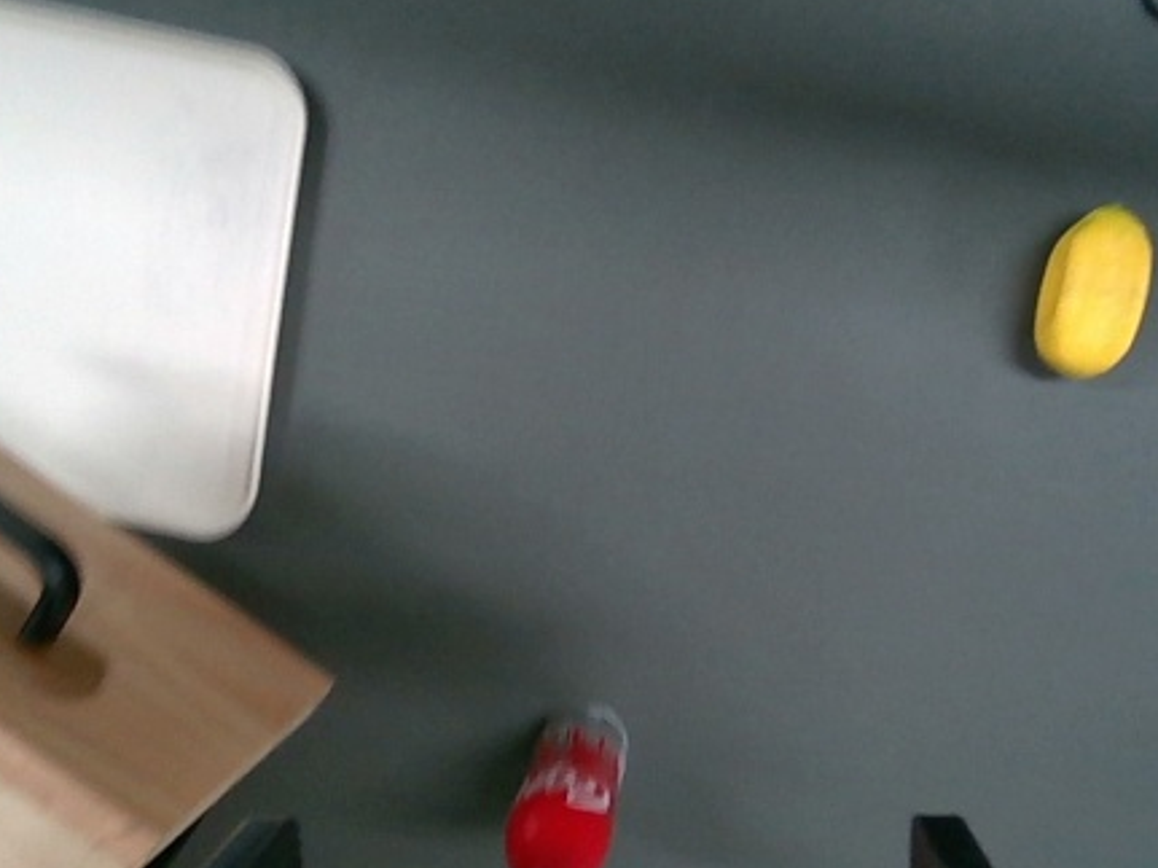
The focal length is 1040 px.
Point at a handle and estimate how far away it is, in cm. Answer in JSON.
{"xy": [60, 576], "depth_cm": 30.0}
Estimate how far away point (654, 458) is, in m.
0.586
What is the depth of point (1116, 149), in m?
0.549
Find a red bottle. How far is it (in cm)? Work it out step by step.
Position in the image: (568, 802)
Endpoints: (512, 815), (609, 848)
Size in pixels = √((609 - 512)² + (848 - 815)²) = 102 px
Actual size ≈ 5.0 cm
Distance from the camera = focal length · actual size / size in pixels = 1040 · 5.0 / 102 = 51.0 cm
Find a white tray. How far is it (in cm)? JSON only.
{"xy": [41, 197], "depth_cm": 56.6}
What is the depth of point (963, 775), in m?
0.616
